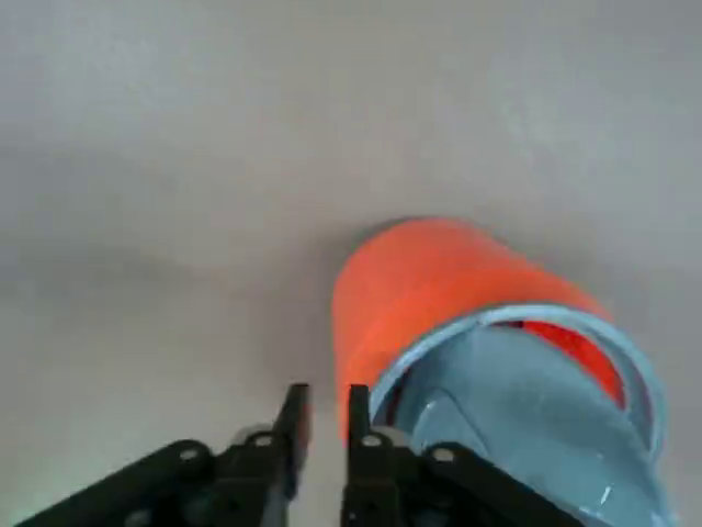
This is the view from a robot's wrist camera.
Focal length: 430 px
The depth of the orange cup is 0.270 metres.
